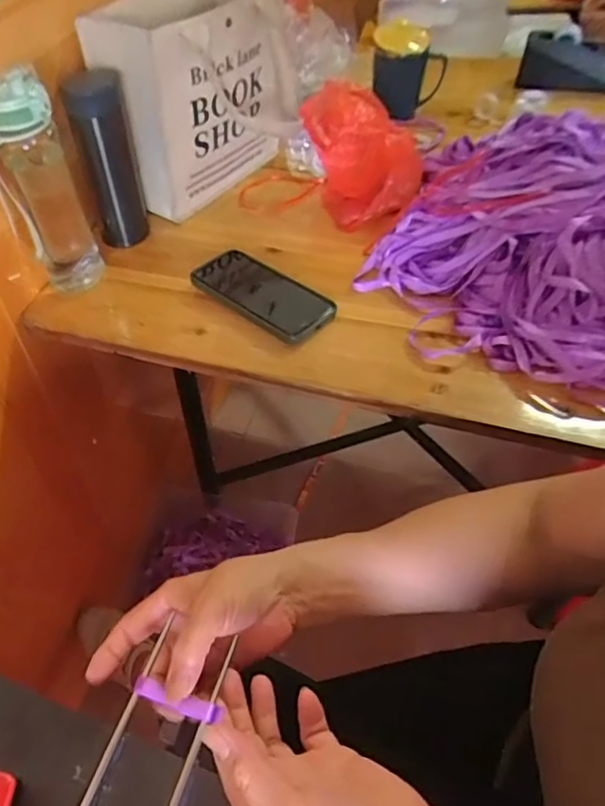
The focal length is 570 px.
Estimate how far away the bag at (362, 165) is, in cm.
68.9
